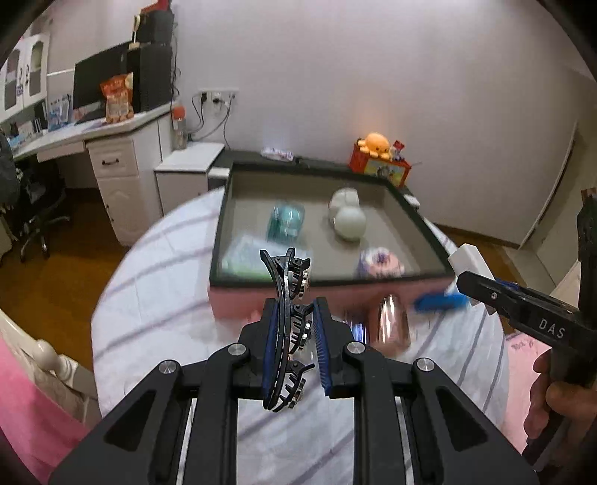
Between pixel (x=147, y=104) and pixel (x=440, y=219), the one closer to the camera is pixel (x=147, y=104).
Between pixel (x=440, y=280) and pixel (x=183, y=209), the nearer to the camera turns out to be pixel (x=440, y=280).
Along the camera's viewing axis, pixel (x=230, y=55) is 92 centimetres out.
